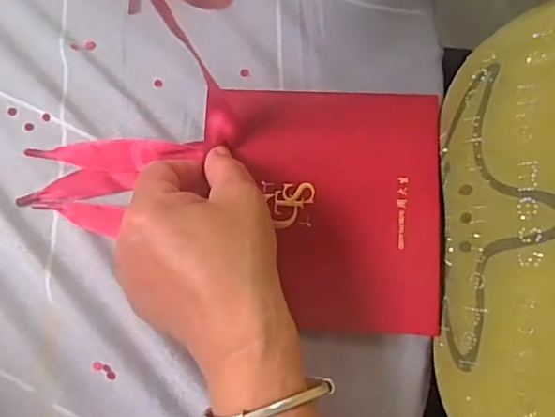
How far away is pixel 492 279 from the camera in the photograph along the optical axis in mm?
270

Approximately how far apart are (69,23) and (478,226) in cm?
28.4

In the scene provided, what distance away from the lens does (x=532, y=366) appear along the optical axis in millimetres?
240

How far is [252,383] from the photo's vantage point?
23.2 centimetres

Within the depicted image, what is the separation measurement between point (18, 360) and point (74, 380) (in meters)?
0.036

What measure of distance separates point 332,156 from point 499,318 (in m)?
0.125

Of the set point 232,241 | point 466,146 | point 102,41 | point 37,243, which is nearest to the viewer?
point 232,241

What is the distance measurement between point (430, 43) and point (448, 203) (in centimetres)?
11.0

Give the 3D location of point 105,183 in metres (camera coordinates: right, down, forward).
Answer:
(-0.105, -0.015, 0.327)

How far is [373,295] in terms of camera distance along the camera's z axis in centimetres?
30.1

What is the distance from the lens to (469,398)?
0.265m

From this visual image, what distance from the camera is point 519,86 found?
26.1 cm

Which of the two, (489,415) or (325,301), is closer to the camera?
(489,415)

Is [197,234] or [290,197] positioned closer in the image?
[197,234]

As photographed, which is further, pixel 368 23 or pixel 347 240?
pixel 368 23

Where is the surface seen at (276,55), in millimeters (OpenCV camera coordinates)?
(-1, -98, 345)

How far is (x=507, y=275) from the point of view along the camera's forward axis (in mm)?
263

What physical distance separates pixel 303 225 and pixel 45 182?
16.0cm

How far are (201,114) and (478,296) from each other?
193 millimetres

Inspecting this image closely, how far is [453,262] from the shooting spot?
0.973ft

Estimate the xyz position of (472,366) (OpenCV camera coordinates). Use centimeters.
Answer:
(9.7, 7.8, 26.5)

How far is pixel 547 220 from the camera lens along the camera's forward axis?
25.2cm

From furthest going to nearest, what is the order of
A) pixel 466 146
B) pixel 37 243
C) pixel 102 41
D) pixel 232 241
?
1. pixel 102 41
2. pixel 37 243
3. pixel 466 146
4. pixel 232 241
